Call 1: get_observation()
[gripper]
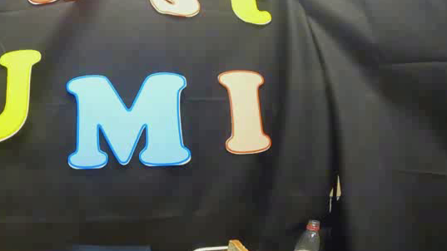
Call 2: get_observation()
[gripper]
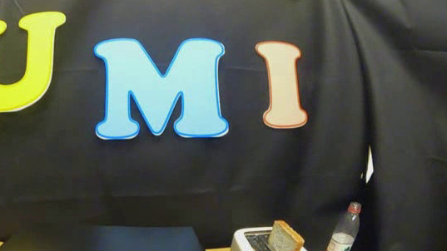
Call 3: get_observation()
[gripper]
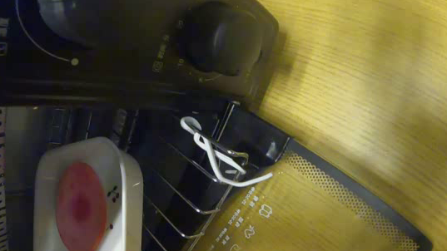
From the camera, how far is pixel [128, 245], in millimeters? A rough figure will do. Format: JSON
{"answer_mm": 118}
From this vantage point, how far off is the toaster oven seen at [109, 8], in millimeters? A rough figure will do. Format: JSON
{"answer_mm": 72}
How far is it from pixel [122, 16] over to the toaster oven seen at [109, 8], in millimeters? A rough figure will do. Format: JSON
{"answer_mm": 6}
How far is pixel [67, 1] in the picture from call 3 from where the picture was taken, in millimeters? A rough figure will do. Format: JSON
{"answer_mm": 62}
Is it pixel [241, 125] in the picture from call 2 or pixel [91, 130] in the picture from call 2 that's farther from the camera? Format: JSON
{"answer": "pixel [241, 125] in the picture from call 2"}
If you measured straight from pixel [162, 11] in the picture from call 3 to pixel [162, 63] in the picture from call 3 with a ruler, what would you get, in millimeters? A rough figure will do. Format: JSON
{"answer_mm": 27}
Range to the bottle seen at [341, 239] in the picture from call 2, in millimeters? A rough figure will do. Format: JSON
{"answer_mm": 537}
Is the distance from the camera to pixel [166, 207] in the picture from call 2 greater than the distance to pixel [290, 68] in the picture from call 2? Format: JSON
{"answer": false}
